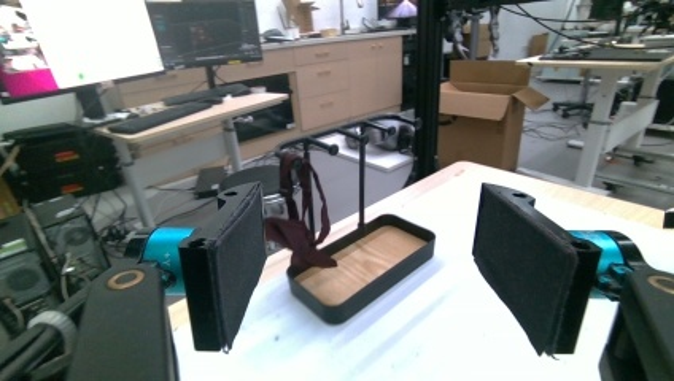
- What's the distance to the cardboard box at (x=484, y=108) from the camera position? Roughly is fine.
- 1.9 m.
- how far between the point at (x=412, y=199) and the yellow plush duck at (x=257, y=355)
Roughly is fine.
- I can't find the yellow plush duck in this picture.
